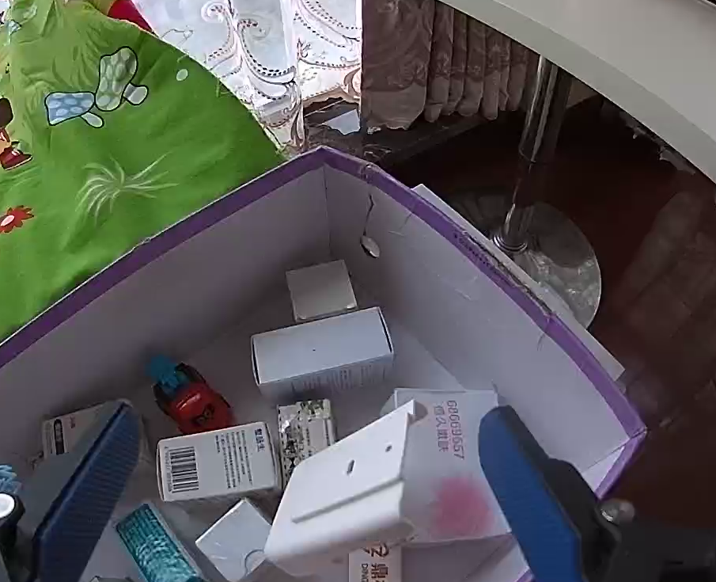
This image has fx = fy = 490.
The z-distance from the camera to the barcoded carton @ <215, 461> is two hundred fifty-seven millimetres.
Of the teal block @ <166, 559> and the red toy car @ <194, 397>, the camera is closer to the teal block.
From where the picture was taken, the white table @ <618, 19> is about two hundred twenty-seven millimetres away.
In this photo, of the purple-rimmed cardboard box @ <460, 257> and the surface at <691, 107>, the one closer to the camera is the surface at <691, 107>.
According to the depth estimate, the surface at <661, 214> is one thousand one hundred sixty-four millimetres from the camera.
